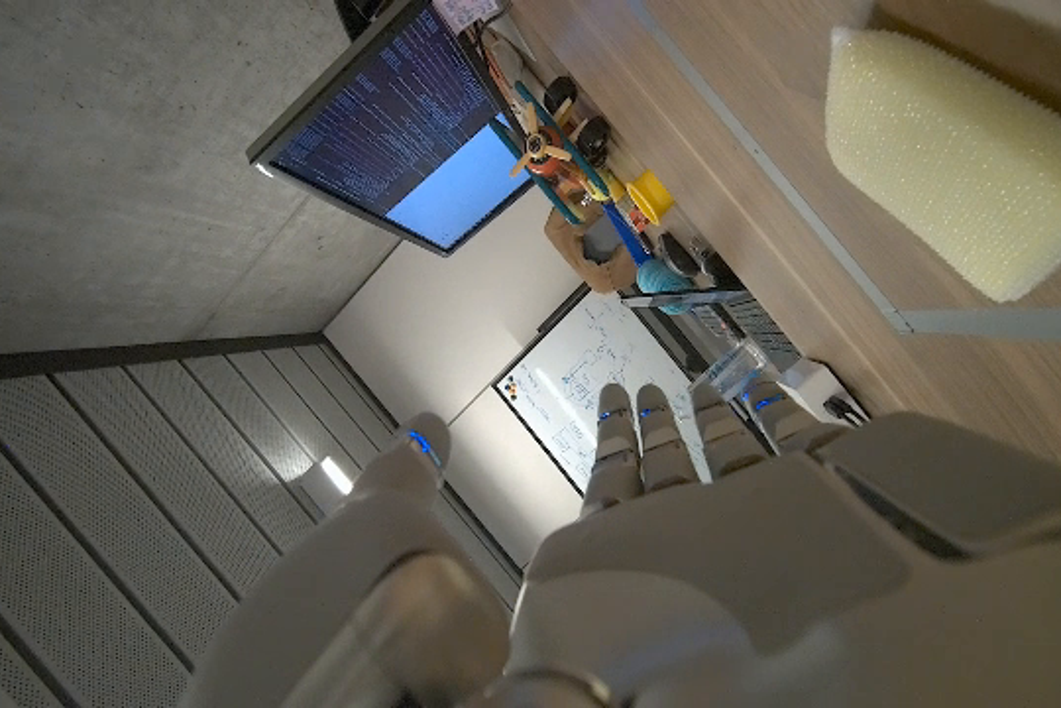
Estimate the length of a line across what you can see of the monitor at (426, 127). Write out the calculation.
Actual size ≈ 36.1 cm
Endpoints: (344, 210), (485, 69)
Size in the image = sqrt((485 - 344)^2 + (210 - 69)^2) = 199 px
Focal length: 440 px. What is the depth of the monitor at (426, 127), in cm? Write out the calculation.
Depth = focal length * actual size / size in the image = 440 * 36.1 / 199 = 79.8 cm
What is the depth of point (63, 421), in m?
1.272
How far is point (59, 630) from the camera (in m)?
0.993
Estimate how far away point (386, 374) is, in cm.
252.5
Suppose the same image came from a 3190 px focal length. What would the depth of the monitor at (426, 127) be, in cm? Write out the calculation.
Depth = focal length * actual size / size in the image = 3190 * 36.1 / 199 = 578.7 cm
